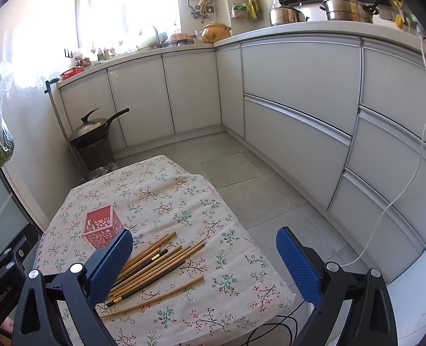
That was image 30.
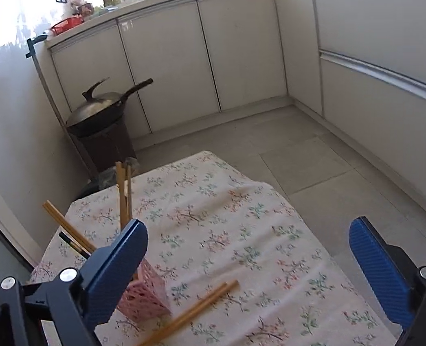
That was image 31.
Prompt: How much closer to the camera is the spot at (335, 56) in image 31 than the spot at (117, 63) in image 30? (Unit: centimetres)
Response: 16.3

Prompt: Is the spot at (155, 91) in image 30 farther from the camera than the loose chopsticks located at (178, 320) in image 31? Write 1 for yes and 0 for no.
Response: 1

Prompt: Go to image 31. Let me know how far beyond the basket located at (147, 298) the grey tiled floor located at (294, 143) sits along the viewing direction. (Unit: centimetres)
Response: 79.5

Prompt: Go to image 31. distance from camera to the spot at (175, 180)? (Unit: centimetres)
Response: 62.3

